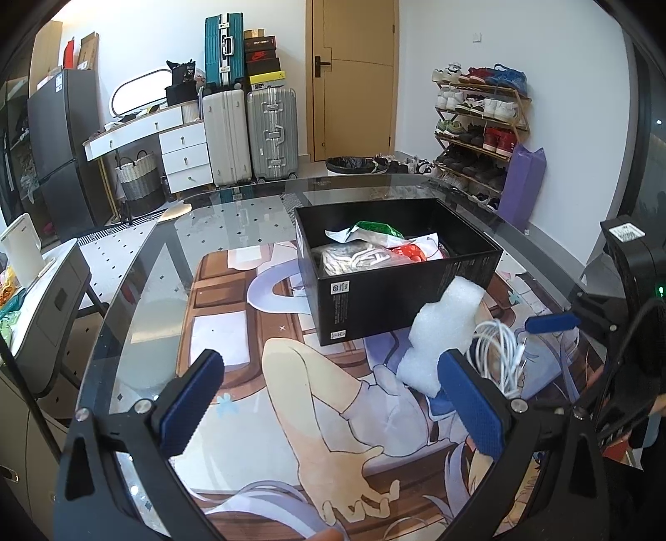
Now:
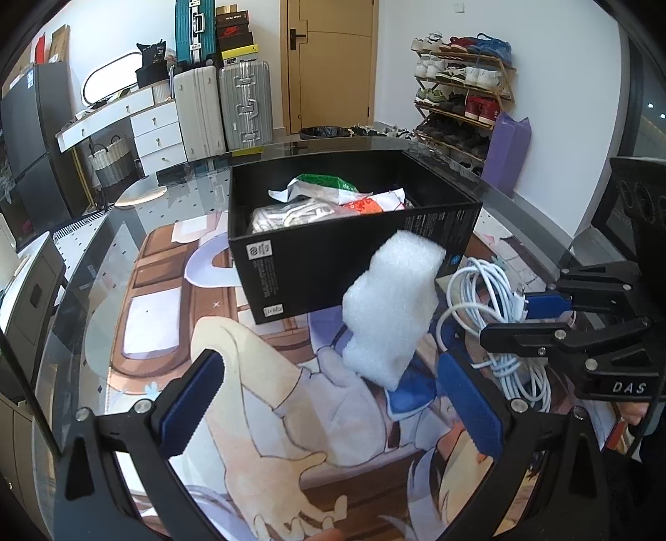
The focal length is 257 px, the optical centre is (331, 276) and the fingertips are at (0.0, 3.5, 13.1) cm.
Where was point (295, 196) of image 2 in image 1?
[353, 239]
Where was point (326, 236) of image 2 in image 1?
[388, 278]
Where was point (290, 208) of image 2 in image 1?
[353, 252]
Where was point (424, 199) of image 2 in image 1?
[456, 245]
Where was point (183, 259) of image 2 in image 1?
[243, 285]
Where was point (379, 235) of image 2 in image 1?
[425, 277]
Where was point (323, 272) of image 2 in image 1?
[382, 305]
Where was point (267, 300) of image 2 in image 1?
[335, 326]
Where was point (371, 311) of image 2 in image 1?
[428, 338]
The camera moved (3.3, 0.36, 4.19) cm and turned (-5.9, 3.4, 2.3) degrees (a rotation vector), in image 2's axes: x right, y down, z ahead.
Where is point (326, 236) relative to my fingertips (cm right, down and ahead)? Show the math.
Same point in image 1: (388, 278)
Lens distortion: small
Without the rotation = (388, 278) rotated by (5.9, -3.4, -2.3) degrees = (372, 250)
Parallax in x = 372 - 326 = 46 px
Pixels from centre = 372 - 331 = 41 px
Depth = (focal length * move right - pixels from centre * move ahead) / parallax = (257 * 3.3 - 41 * 4.19) / 46 = (848.1 - 171.79) / 46 = 676.31 / 46 = 14.7 cm
Right of the camera = (x - centre x) * depth / focal length = (326 - 331) * 14.7 / 257 = -0.3 cm
Down from the camera = (y - centre y) * depth / focal length = (236 - 276) * 14.7 / 257 = -2.3 cm
From the fingertips = (right, down, depth) - fingertips = (-0.3, -2.3, 14.7) - (0.0, 3.5, 13.1) = (-0.3, -5.8, 1.6) cm
Between the fingers? no
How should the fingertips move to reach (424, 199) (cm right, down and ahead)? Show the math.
Same point in image 1: (456, 245)
Lens distortion: too large to triangulate
Depth by eye ~ 22.6 cm
Right of the camera ~ 8.9 cm
Down from the camera ~ -7.4 cm
From the fingertips = (right, down, depth) - fingertips = (8.9, -7.4, 22.6) - (0.0, 3.5, 13.1) = (8.9, -10.9, 9.5) cm
Between the fingers? no
